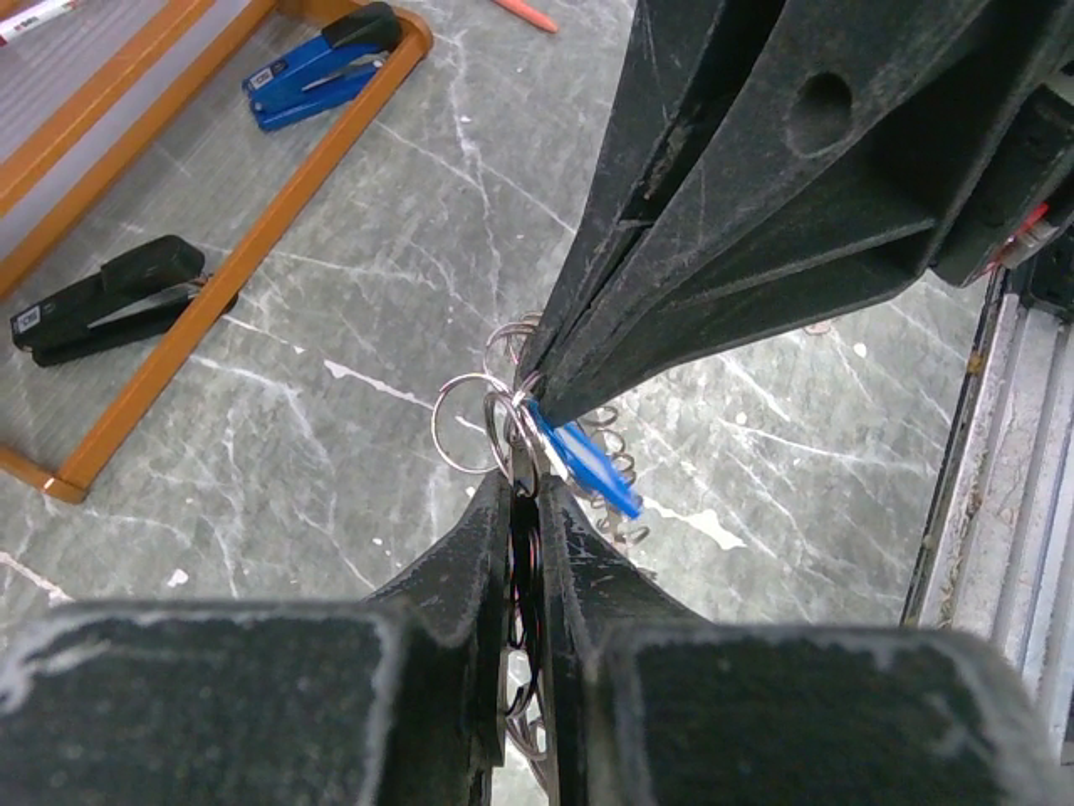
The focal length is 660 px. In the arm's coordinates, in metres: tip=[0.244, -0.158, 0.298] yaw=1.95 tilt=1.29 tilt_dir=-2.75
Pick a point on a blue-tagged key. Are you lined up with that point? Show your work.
Blue-tagged key: pixel (591, 469)
Spot straight below the gripper: (540, 490)
Offset right in the picture ≈ 0.012 m
Offset up in the picture ≈ 0.006 m
Picture right, in the arm's axes = (cos(yaw), sin(yaw)) = (cos(1.95), sin(1.95)) = (-0.370, 0.929)
Picture up, in the arm's axes = (-sin(yaw), cos(yaw)) = (-0.929, -0.370)
Move = offset right × picture right + offset up × picture up = 0.012 × (-0.370, 0.929) + 0.006 × (-0.929, -0.370) = (-0.010, 0.009) m
New position = tip + move = (0.244, -0.158) + (-0.010, 0.009) = (0.234, -0.149) m
Distance to move = √((-0.010)² + 0.009²) = 0.013 m
Lined up (within 0.02 m)? 0.013 < 0.02, so yes
